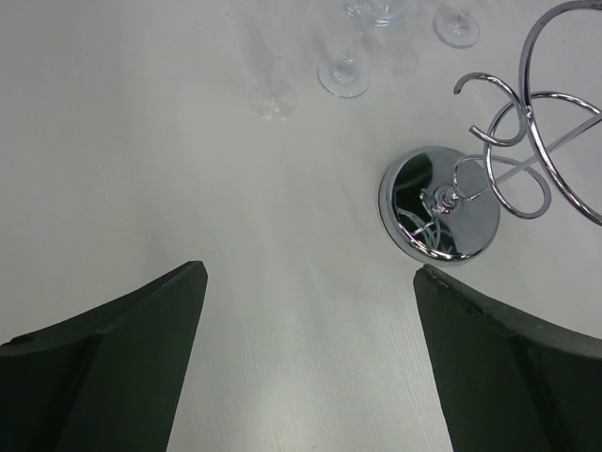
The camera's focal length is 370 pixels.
[request] Where along the depth axis is point (x=226, y=171), counting from the camera? Report lengths in centimeters. Tell me briefly.
[reply] Close to 41.9 cm.
[request] Is point (x=151, y=72) further back in the scene than point (x=19, y=258)? (Y/N)
[reply] Y
[request] Less than 20 cm between the lens and point (x=412, y=417)? (Y/N)
[reply] N
[request] What distance separates point (x=73, y=271) from the camera? Report lengths in centimeters. Tell me briefly.
[reply] Somewhere near 36.6 cm.
